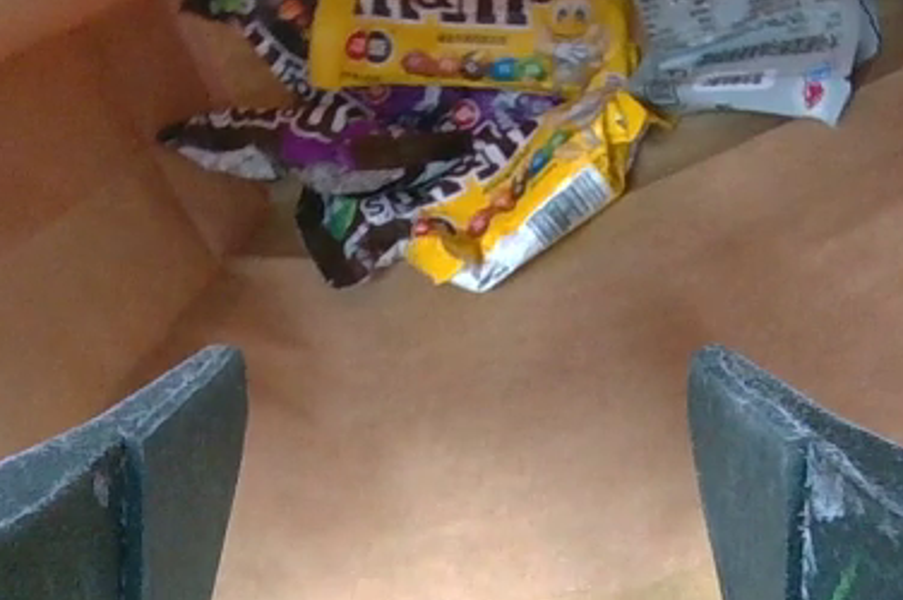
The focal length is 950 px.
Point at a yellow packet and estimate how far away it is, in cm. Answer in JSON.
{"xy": [512, 25], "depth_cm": 35.7}
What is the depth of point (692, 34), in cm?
34.1
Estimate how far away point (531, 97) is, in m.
0.36
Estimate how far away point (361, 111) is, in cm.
37.0
